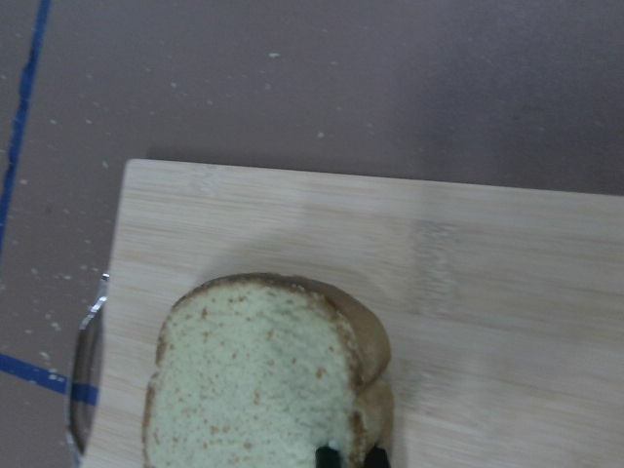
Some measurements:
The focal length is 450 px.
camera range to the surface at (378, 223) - 19.4 cm
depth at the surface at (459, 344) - 17.6 cm
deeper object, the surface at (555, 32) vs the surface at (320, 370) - the surface at (555, 32)
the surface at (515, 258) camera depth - 17.5 cm
